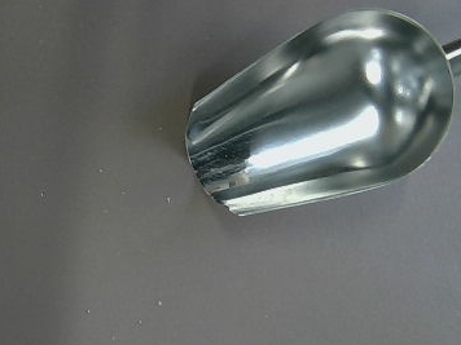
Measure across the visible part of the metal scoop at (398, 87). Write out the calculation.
Physical size ≈ 8.7 cm
Edges: (371, 11), (424, 160)
Size in pixels = √((424 - 371)² + (160 - 11)²) = 158 px
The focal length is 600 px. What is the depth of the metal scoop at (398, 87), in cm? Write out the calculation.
Depth = focal length × physical size / size in pixels = 600 × 8.7 / 158 = 33.0 cm
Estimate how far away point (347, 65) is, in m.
0.336
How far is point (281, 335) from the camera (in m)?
0.368
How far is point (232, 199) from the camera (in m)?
0.350
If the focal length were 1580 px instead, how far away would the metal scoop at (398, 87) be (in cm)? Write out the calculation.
Depth = focal length × physical size / size in pixels = 1580 × 8.7 / 158 = 87.0 cm
